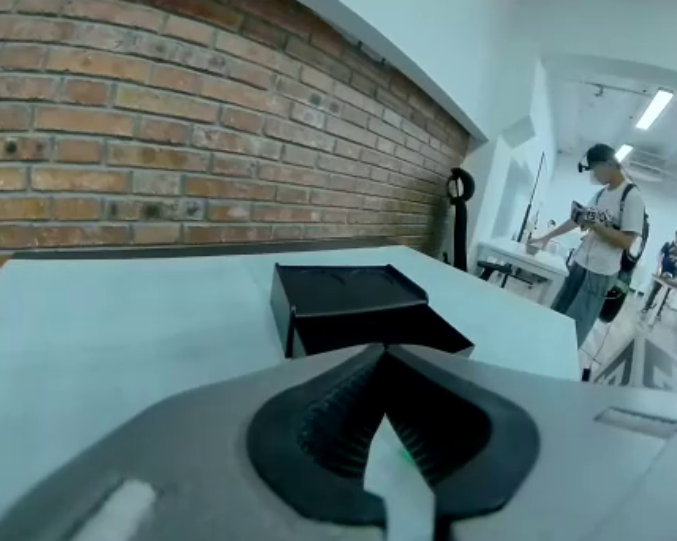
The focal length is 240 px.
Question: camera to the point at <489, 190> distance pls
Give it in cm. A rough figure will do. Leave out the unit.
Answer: 125

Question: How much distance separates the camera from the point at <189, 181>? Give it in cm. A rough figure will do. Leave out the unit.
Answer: 50

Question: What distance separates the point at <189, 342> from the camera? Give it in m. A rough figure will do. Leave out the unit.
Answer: 0.31

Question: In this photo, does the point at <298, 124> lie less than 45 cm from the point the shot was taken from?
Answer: no

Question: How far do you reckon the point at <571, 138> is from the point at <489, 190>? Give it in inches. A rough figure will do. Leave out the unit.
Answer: 197

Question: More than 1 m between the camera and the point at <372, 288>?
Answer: no

